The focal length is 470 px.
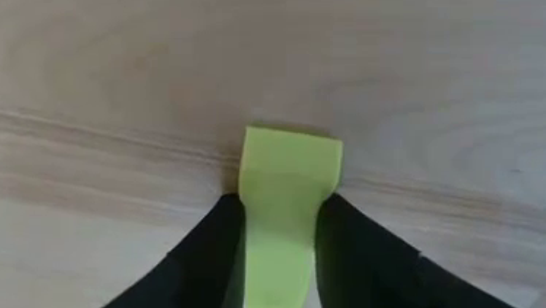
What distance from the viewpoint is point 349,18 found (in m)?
0.087

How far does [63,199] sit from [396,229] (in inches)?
3.03

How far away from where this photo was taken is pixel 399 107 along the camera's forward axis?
0.318ft

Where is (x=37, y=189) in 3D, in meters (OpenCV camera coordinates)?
(-0.053, 0.008, 0.103)

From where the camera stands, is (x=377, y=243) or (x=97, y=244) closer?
(x=377, y=243)

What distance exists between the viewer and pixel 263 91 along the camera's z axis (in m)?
0.094

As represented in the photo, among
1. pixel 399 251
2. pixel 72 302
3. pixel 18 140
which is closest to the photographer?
pixel 399 251

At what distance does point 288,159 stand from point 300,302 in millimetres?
37

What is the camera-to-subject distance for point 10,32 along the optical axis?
8.4cm

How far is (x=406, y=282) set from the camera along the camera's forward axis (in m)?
0.068

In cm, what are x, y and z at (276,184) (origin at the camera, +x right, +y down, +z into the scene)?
(0.1, 0.6, 9.7)

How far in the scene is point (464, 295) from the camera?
64 millimetres

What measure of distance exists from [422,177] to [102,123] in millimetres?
69

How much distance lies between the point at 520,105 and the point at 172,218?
77mm

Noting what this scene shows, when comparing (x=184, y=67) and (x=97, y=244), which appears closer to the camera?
(x=184, y=67)

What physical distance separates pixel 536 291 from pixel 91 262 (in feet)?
0.369

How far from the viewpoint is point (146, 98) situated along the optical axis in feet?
0.305

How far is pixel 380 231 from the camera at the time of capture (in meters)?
0.084

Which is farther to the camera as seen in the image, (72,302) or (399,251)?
(72,302)

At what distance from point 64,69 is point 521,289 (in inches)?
4.76

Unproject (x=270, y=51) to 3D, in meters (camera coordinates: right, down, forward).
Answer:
(-0.001, -0.019, 0.089)

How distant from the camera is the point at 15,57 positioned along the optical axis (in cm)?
8.7

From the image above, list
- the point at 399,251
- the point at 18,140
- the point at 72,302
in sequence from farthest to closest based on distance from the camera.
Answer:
the point at 72,302
the point at 18,140
the point at 399,251
